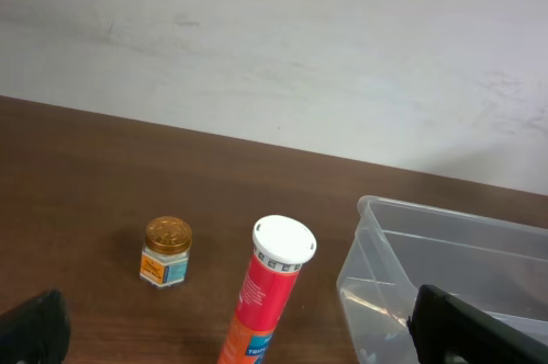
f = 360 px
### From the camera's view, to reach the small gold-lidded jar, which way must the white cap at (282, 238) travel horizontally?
left

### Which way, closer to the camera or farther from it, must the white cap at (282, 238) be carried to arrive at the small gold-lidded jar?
farther

